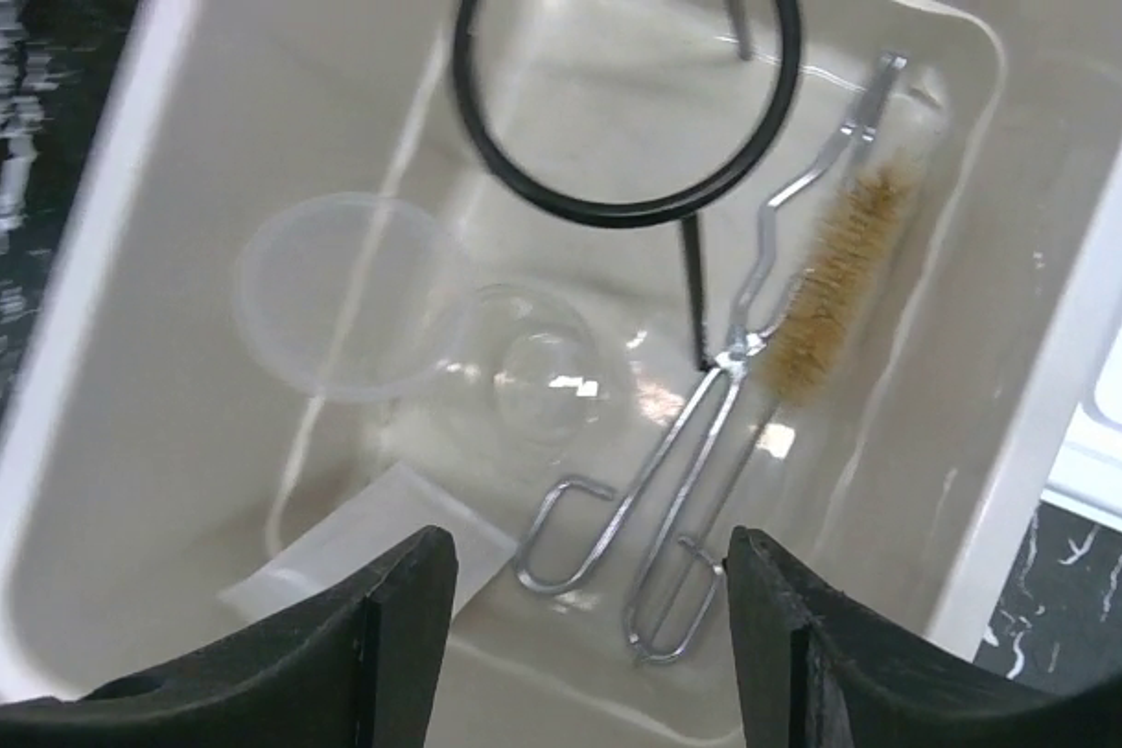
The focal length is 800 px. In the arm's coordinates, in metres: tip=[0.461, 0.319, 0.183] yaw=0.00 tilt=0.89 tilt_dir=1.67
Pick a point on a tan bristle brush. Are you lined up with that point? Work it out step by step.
Tan bristle brush: at (863, 225)
Going straight down, the gripper lands at: (653, 501)
Gap right in the image ≈ 0.077 m
Gap up in the image ≈ 0.100 m
Image right, in the arm's axes = (cos(yaw), sin(yaw)) = (cos(0.00), sin(0.00)) = (1.000, 0.000)
Image up, in the arm's axes = (-sin(yaw), cos(yaw)) = (0.000, 1.000)
Move = gap right * image right + gap up * image up = 0.077 * (1.000, 0.000) + 0.100 * (0.000, 1.000) = (0.077, 0.100) m
Target = tip + move = (0.461, 0.319) + (0.077, 0.100) = (0.538, 0.419) m
Distance to move = sqrt(0.077^2 + 0.100^2) = 0.126 m
Lined up (within 0.02 m)? 0.126 >= 0.02, so no
